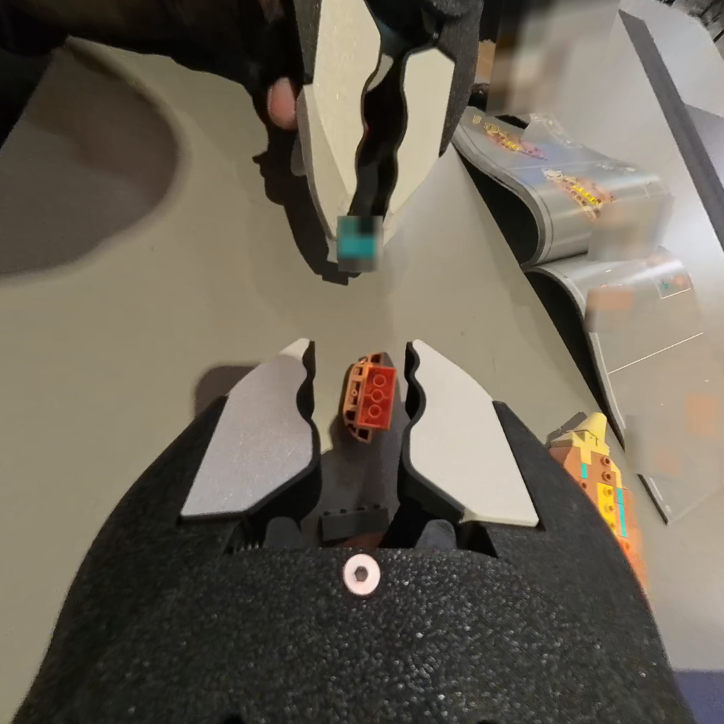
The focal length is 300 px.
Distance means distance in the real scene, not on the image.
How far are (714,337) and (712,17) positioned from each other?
546.4 centimetres

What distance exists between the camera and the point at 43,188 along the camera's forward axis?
0.537 feet

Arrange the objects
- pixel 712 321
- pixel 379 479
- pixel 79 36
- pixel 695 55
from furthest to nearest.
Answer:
pixel 695 55, pixel 712 321, pixel 79 36, pixel 379 479

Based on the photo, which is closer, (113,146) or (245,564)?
(245,564)

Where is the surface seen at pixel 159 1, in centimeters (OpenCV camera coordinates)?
(-12.4, -22.1, 18.6)

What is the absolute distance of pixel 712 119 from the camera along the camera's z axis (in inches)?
15.39

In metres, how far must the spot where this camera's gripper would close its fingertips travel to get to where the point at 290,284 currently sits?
0.067

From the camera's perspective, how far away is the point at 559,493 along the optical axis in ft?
0.223

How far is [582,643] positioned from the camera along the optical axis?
43mm

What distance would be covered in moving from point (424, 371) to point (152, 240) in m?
0.167

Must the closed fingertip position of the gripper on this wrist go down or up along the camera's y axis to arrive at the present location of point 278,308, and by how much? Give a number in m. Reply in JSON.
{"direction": "up", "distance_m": 0.022}

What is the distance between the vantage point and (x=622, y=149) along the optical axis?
0.317 metres

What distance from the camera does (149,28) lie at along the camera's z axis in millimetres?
198

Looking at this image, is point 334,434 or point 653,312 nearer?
point 334,434

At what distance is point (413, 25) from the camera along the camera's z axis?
138 millimetres

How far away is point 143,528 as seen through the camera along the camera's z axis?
5.9 cm

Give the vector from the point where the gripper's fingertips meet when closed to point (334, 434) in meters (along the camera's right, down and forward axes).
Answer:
(-0.014, 0.046, 0.014)

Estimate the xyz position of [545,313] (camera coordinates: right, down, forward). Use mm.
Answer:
(133, -35, 220)

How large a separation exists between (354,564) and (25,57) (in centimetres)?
34.6

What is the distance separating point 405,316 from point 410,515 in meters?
0.113

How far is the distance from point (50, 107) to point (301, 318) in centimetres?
19.6

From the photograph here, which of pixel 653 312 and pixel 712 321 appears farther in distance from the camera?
pixel 712 321

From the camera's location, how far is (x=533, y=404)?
192mm

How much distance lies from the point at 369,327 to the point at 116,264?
0.139 m

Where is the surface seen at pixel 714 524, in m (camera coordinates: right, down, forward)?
(0.226, 0.104, 0.195)

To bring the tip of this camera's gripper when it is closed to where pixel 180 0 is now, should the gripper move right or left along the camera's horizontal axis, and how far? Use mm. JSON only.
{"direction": "left", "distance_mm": 109}

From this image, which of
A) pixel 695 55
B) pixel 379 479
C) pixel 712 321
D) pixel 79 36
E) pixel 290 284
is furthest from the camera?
pixel 695 55
